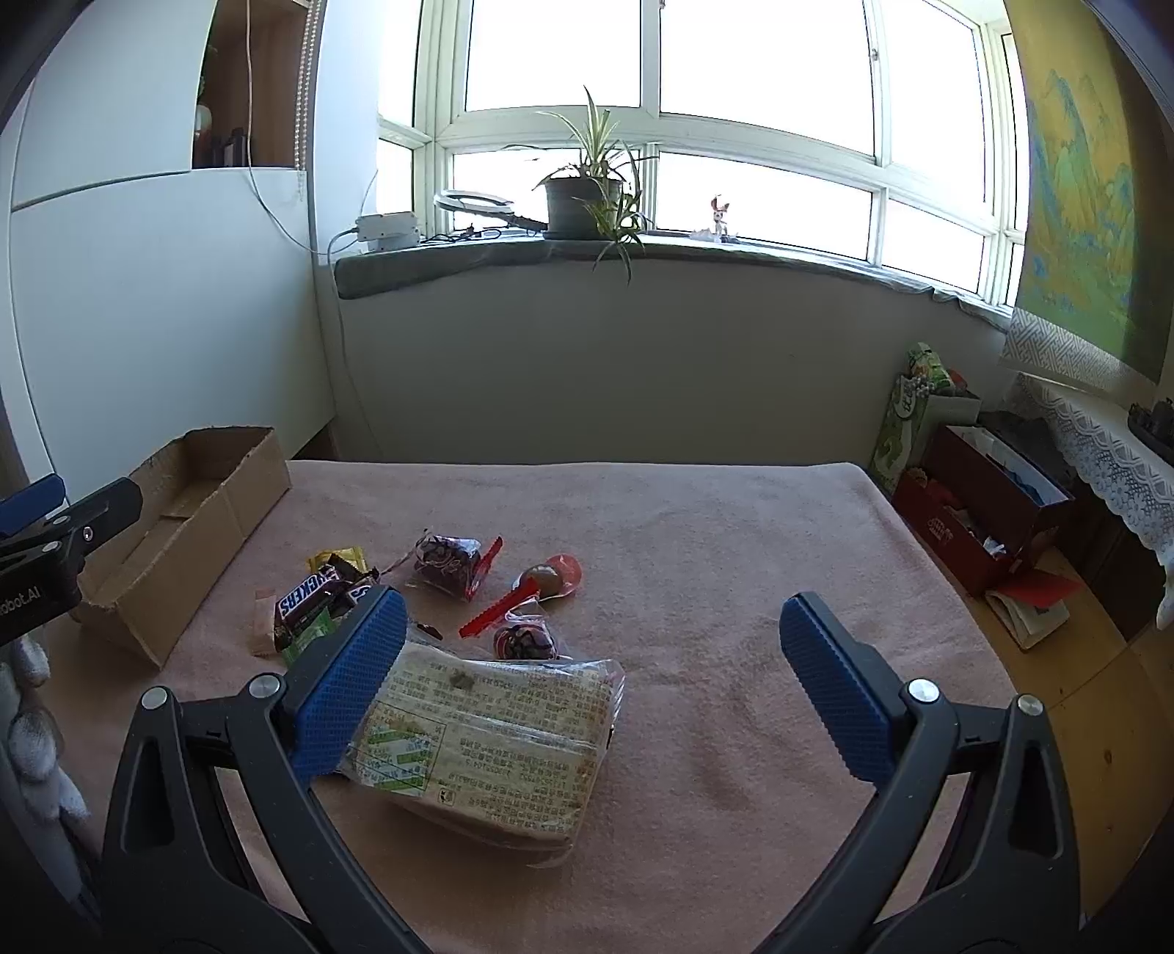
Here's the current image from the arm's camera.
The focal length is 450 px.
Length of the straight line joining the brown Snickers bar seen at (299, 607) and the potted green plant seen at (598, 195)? The distance is about 735 mm.
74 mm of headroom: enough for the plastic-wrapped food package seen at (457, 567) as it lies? Yep
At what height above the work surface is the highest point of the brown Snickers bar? It reaches 18 mm.
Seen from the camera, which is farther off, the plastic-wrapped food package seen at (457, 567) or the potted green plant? The potted green plant.
